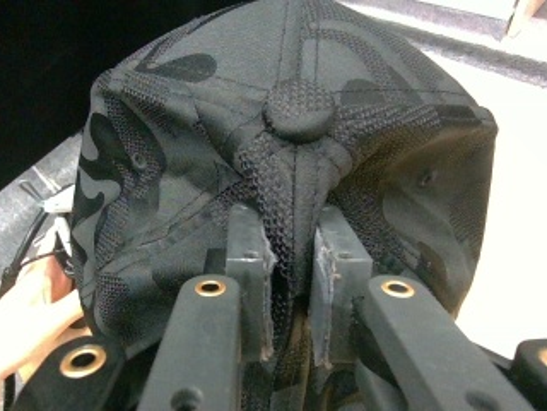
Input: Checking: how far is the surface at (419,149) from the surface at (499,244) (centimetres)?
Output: 29 centimetres
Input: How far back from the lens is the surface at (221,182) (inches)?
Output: 4 inches
